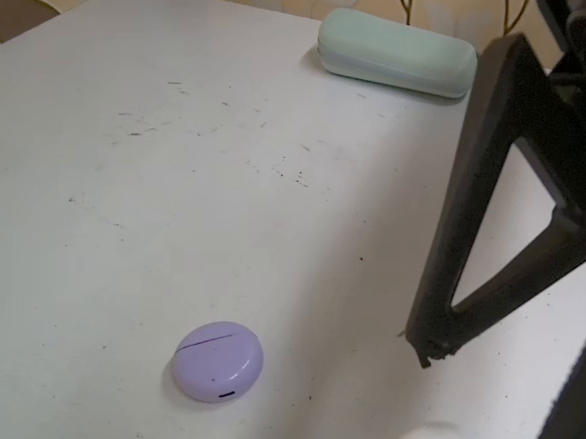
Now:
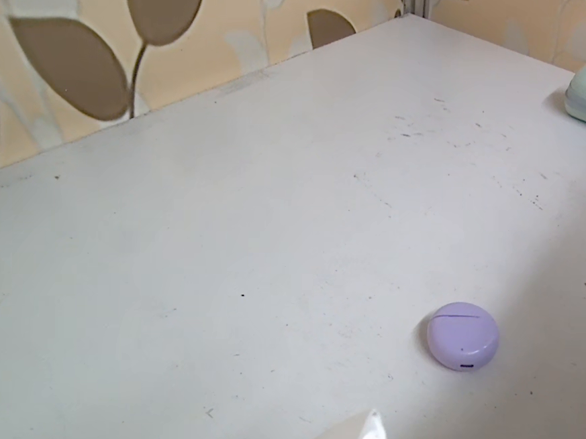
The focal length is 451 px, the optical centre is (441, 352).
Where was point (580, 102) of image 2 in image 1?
[335, 57]
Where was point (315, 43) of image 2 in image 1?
[2, 37]
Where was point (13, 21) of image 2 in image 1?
out of view
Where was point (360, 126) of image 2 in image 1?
[73, 135]
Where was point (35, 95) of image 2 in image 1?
out of view
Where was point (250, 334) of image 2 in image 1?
out of view
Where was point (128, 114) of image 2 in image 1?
out of view
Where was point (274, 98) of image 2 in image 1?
out of view
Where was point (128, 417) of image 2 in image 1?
out of view
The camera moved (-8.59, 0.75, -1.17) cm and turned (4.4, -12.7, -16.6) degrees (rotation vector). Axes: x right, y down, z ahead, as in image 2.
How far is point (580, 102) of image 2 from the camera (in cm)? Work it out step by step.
Match in image 1: (335, 57)
Lens distortion: small, but non-square pixels can throw off triangulation
Depth ≈ 54.0 cm
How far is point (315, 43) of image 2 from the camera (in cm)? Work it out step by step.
Match in image 1: (2, 37)
Lens distortion: small, but non-square pixels can throw off triangulation
Depth ≈ 64.1 cm
